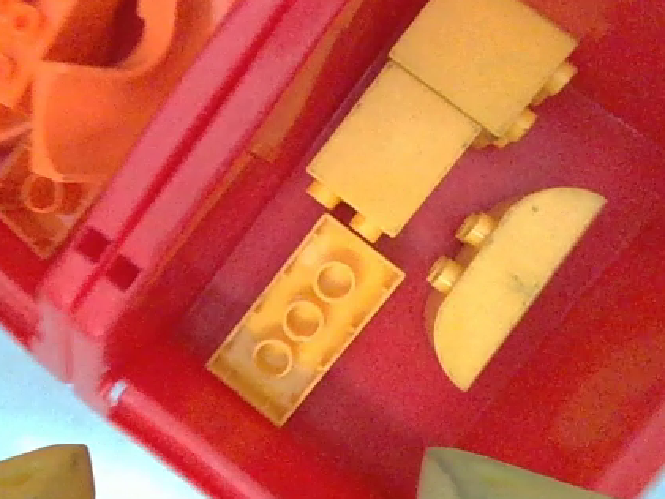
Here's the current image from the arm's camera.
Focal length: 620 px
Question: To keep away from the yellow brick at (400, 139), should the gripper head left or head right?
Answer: Left

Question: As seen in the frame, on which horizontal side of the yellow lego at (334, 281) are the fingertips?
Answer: Left

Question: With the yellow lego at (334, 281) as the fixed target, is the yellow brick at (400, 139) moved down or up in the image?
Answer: Down

